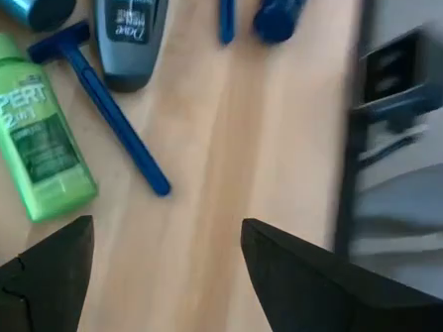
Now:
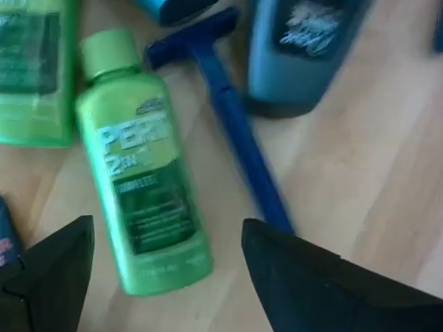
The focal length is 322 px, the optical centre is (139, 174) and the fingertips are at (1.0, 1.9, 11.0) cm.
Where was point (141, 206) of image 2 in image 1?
[32, 146]
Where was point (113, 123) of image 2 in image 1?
[5, 92]
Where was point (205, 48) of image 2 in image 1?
[69, 46]
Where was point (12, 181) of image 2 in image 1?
out of view
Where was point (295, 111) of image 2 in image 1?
[138, 82]
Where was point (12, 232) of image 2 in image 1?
out of view
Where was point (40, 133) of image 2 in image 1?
out of view
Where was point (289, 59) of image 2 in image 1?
[124, 44]
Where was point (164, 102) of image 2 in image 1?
[42, 78]
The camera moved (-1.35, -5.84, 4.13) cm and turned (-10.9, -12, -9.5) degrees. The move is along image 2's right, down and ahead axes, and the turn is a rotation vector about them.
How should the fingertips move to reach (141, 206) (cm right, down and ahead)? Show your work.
Same point in image 1: (32, 146)
Lens distortion: small
Without the rotation = (32, 146) rotated by (10.9, 12, 9.5) degrees = (111, 73)
Parallax in y = 73 - 206 = -133 px
Pixels from centre = 73 - 174 = -101 px
Depth = (focal length * move down - pixels from centre * move ahead) / parallax = (322 * (-5.84) - (-101) * 4.13) / (-133) = (-1880.48 - (-417.13)) / (-133) = -1463.35 / (-133) = 11.0 cm
Right of the camera = (x - centre x) * depth / focal length = (141 - 139) * 11.0 / 322 = 0.1 cm
Down from the camera = (y - centre y) * depth / focal length = (206 - 174) * 11.0 / 322 = 1.1 cm
From the fingertips = (right, down, depth) - fingertips = (0.1, 1.1, 11.0) - (1.0, 1.9, 11.0) = (-0.9, -0.8, 0.0) cm
Would closing now pinch that exact spot? yes
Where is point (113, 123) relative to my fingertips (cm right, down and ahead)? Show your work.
Same point in image 1: (5, 92)
Lens distortion: small
Without the rotation = (5, 92) rotated by (10.9, 12, 9.5) degrees = (92, 13)
Parallax in y = 13 - 123 = -110 px
Pixels from centre = 13 - 174 = -161 px
Depth = (focal length * move down - pixels from centre * move ahead) / parallax = (322 * (-5.84) - (-161) * 4.13) / (-110) = (-1880.48 - (-664.93)) / (-110) = -1215.55 / (-110) = 11.1 cm
Right of the camera = (x - centre x) * depth / focal length = (113 - 139) * 11.1 / 322 = -0.9 cm
Down from the camera = (y - centre y) * depth / focal length = (123 - 174) * 11.1 / 322 = -1.8 cm
From the fingertips = (right, down, depth) - fingertips = (-0.9, -1.8, 11.1) - (1.0, 1.9, 11.0) = (-1.9, -3.7, 0.1) cm
Would closing now pinch that exact spot? no
